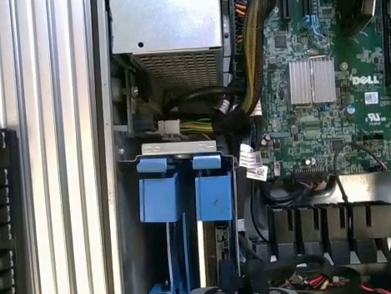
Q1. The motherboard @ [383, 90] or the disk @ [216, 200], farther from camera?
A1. motherboard

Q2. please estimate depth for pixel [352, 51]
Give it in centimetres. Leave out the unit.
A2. 32.4

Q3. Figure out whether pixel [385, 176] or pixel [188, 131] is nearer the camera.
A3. pixel [188, 131]

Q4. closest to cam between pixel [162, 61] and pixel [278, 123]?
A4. pixel [162, 61]

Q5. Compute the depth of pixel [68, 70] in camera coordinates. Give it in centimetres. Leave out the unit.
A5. 37.5

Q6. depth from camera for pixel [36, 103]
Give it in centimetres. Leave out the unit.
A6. 37.5

